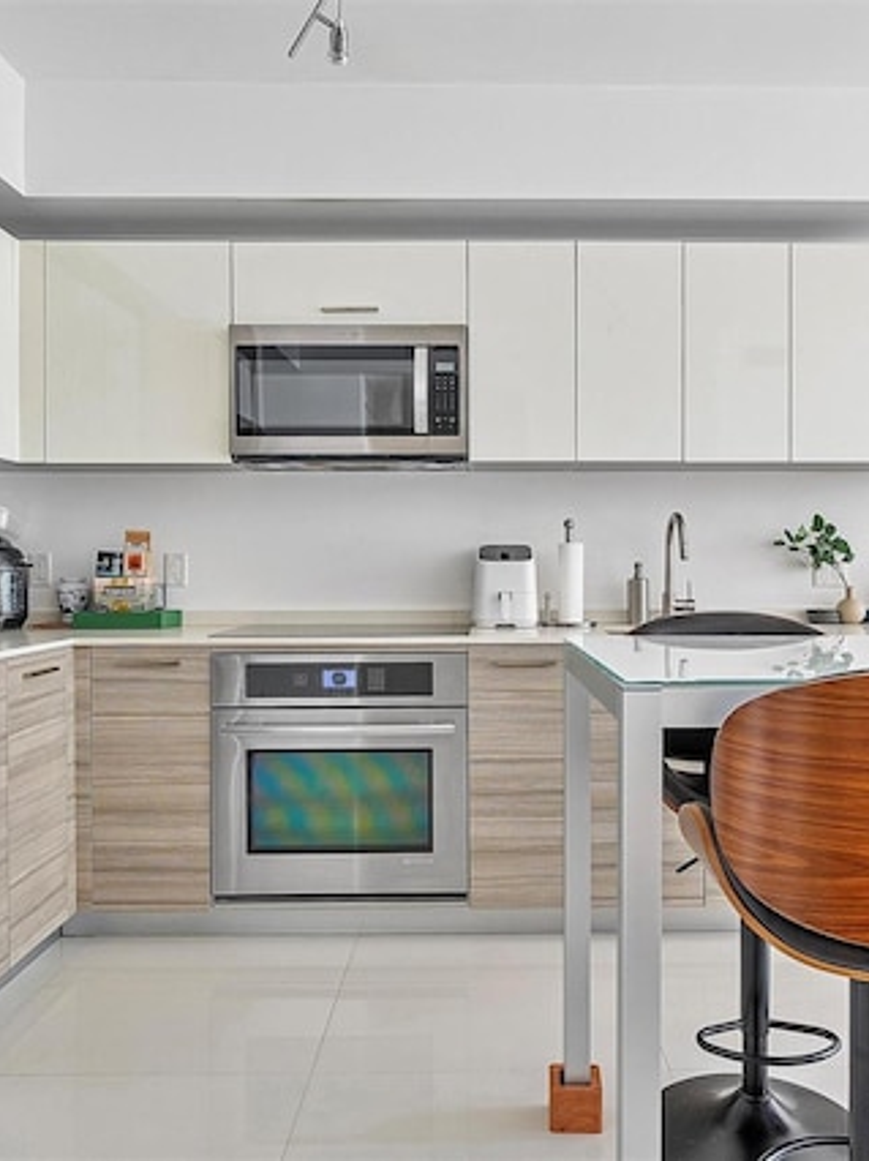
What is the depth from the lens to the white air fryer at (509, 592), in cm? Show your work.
Edge pixels: (505, 545), (505, 627)
True span across the line of sight: about 26.8 cm
Apparent span = 627 - 545 = 82 px
Focal length: about 1170 px
Depth = focal length * true span / apparent span = 1170 * 26.8 / 82 = 382.4 cm
